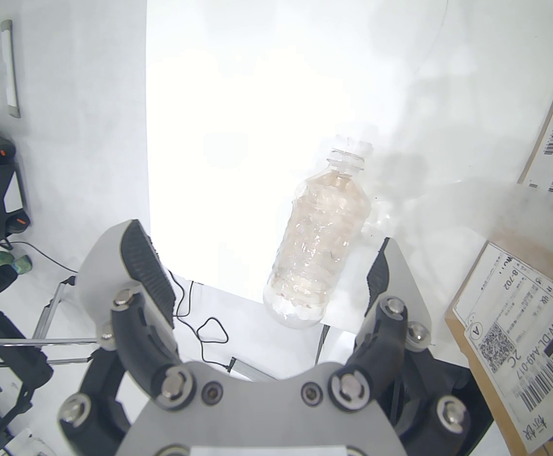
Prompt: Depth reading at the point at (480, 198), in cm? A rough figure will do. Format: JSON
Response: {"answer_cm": 21}

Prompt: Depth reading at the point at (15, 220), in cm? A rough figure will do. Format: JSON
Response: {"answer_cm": 133}

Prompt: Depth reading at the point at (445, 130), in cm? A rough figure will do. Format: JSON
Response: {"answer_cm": 20}

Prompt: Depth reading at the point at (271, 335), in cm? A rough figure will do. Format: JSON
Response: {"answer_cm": 110}

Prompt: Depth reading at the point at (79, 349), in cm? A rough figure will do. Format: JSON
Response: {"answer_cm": 159}

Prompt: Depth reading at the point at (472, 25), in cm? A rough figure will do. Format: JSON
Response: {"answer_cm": 17}

